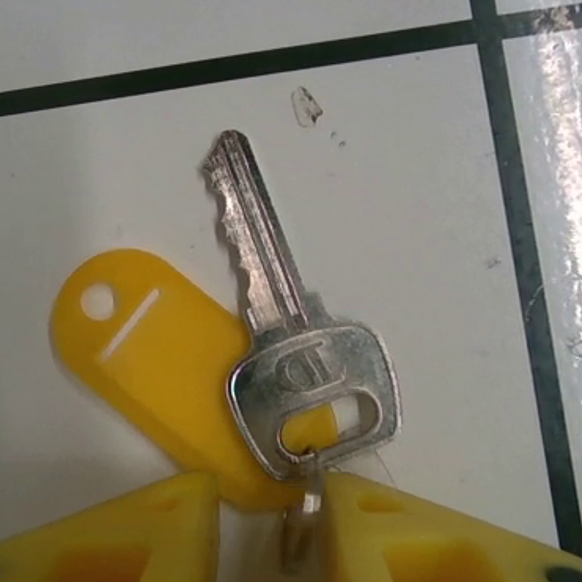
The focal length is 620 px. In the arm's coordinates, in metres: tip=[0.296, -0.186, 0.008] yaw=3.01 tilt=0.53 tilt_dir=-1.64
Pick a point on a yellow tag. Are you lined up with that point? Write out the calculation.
Yellow tag: at (156, 346)
Going straight down, the gripper lands at: (269, 501)
Error right in the image ≈ -0.017 m
Error up in the image ≈ 0.023 m
Image right, in the arm's axes = (cos(yaw), sin(yaw)) = (cos(3.01), sin(3.01)) = (-0.991, 0.131)
Image up, in the arm's axes = (-sin(yaw), cos(yaw)) = (-0.131, -0.991)
Move = error right × image right + error up × image up = -0.017 × (-0.991, 0.131) + 0.023 × (-0.131, -0.991) = (0.014, -0.025) m
Target = tip + move = (0.296, -0.186) + (0.014, -0.025) = (0.310, -0.211) m
Length of the move = √(0.014² + (-0.025)²) = 0.029 m
Lined up (within 0.02 m)? 0.029 ≥ 0.02, so no
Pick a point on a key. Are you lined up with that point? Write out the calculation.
Key: at (313, 359)
Going straight down, the gripper lands at: (269, 501)
Error right in the image ≈ 0.006 m
Error up in the image ≈ 0.021 m
Image right, in the arm's axes = (cos(yaw), sin(yaw)) = (cos(3.01), sin(3.01)) = (-0.991, 0.131)
Image up, in the arm's axes = (-sin(yaw), cos(yaw)) = (-0.131, -0.991)
Move = error right × image right + error up × image up = 0.006 × (-0.991, 0.131) + 0.021 × (-0.131, -0.991) = (-0.009, -0.020) m
Target = tip + move = (0.296, -0.186) + (-0.009, -0.020) = (0.287, -0.206) m
Length of the move = √((-0.009)² + (-0.020)²) = 0.022 m
Lined up (within 0.02 m)? 0.022 ≥ 0.02, so no
